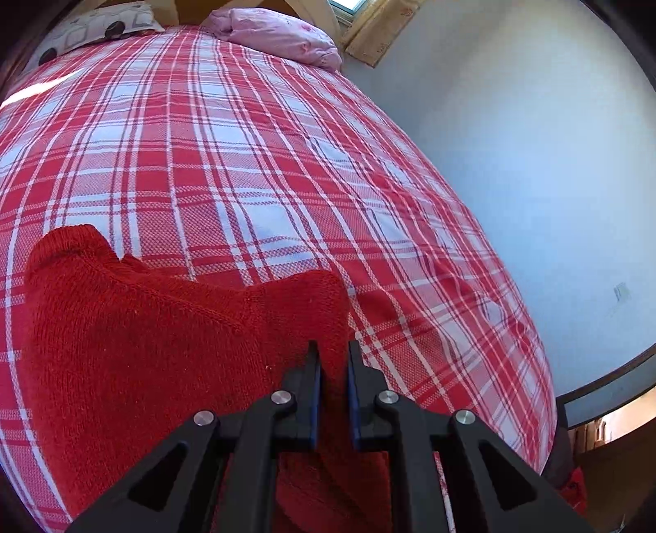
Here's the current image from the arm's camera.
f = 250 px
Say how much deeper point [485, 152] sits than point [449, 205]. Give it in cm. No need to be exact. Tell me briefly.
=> by 65 centimetres
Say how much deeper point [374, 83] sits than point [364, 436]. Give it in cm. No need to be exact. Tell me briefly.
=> by 132 centimetres
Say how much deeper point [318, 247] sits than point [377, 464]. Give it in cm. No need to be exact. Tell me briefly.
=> by 13 centimetres
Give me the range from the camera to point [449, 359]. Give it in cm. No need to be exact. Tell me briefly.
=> 25 centimetres from the camera.
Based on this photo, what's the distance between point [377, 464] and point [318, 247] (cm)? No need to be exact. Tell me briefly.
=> Around 18 centimetres, point to point.
